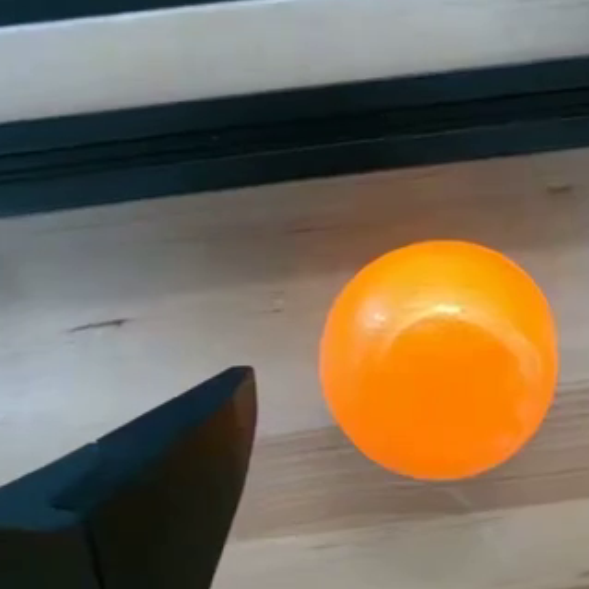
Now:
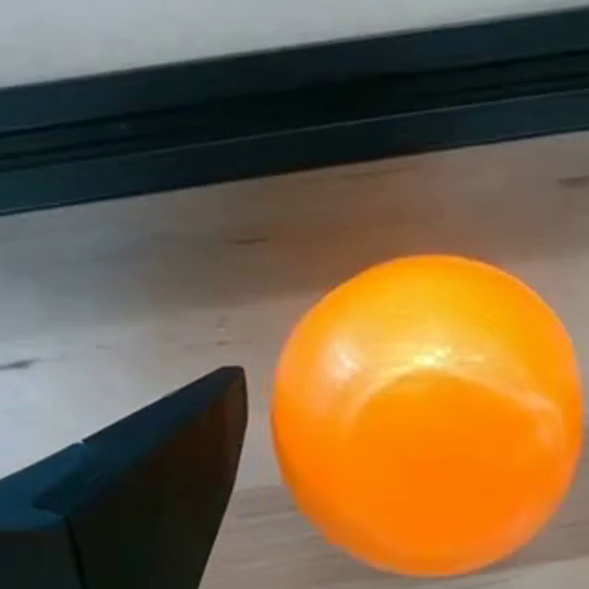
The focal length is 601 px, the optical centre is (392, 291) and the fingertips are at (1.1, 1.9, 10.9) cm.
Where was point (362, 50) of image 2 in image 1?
[395, 87]
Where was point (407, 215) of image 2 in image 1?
[427, 211]
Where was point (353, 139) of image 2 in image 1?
[387, 151]
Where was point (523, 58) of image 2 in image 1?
[518, 94]
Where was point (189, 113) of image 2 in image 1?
[265, 129]
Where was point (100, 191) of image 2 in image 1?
[194, 185]
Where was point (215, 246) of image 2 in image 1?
[277, 232]
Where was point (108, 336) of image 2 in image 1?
[186, 303]
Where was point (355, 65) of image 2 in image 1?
[389, 97]
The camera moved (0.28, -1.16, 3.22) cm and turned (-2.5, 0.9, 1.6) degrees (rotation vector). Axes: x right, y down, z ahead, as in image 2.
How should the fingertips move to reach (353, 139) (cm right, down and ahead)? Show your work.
Match in image 1: (387, 151)
Lens distortion: small
With the camera's turn undone = (387, 151) rotated by (2.5, -0.9, -1.6) degrees = (373, 123)
Shift in x = 373 - 353 = 20 px
Pixels from centre = 373 - 392 = -19 px
Depth = (focal length * move right - pixels from centre * move ahead) / shift = (601 * 0.28 - (-19) * 3.22) / 20 = (168.28 - (-61.18)) / 20 = 229.46 / 20 = 11.5 cm
Right of the camera = (x - centre x) * depth / focal length = (353 - 392) * 11.5 / 601 = -0.7 cm
Down from the camera = (y - centre y) * depth / focal length = (139 - 291) * 11.5 / 601 = -2.9 cm
Offset = (right, down, depth) - fingertips = (-0.7, -2.9, 11.5) - (1.1, 1.9, 10.9) = (-1.8, -4.8, 0.6) cm
Between the fingers? no
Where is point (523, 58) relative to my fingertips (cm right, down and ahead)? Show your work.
Match in image 1: (518, 94)
Lens distortion: small
With the camera's turn undone = (518, 94) rotated by (2.5, -0.9, -1.6) degrees = (504, 62)
Shift in x = 504 - 523 = -19 px
Pixels from centre = 504 - 392 = 112 px
Depth = (focal length * move right - pixels from centre * move ahead) / shift = (601 * 0.28 - 112 * 3.22) / (-19) = (168.28 - 360.64) / (-19) = -192.36 / (-19) = 10.1 cm
Right of the camera = (x - centre x) * depth / focal length = (523 - 392) * 10.1 / 601 = 2.2 cm
Down from the camera = (y - centre y) * depth / focal length = (58 - 291) * 10.1 / 601 = -3.9 cm
Offset = (right, down, depth) - fingertips = (2.2, -3.9, 10.1) - (1.1, 1.9, 10.9) = (1.1, -5.8, -0.8) cm
Between the fingers? no
